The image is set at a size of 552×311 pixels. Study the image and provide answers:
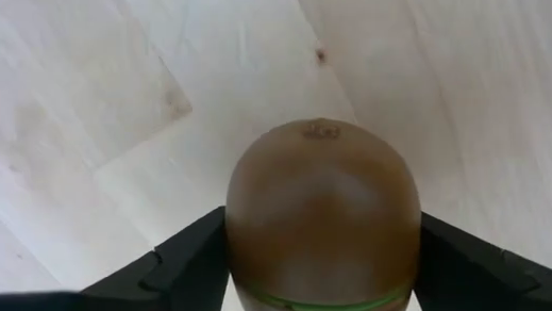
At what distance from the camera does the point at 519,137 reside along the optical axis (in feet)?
0.37

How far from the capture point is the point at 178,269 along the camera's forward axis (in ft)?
0.22

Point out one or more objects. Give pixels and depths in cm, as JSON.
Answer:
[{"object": "brown kiwi", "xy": [320, 242], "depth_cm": 7.8}]

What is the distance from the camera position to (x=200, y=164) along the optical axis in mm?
124

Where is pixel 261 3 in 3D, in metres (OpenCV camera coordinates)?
(-0.004, -0.046, 0.106)

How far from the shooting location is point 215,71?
0.373ft

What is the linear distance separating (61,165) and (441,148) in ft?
0.45

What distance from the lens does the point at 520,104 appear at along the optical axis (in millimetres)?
108

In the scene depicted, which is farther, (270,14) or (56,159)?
(56,159)

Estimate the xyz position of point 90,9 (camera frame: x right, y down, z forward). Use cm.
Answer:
(-5.8, -4.6, 11.1)

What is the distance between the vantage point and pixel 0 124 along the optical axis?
126 mm

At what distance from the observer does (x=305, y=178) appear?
79mm

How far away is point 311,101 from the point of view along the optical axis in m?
0.11

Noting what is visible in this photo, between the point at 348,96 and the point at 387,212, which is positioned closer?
the point at 387,212

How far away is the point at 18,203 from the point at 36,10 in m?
0.07

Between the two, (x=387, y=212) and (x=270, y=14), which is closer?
(x=387, y=212)

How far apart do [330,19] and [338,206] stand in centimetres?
6.0

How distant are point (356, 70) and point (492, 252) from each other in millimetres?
65
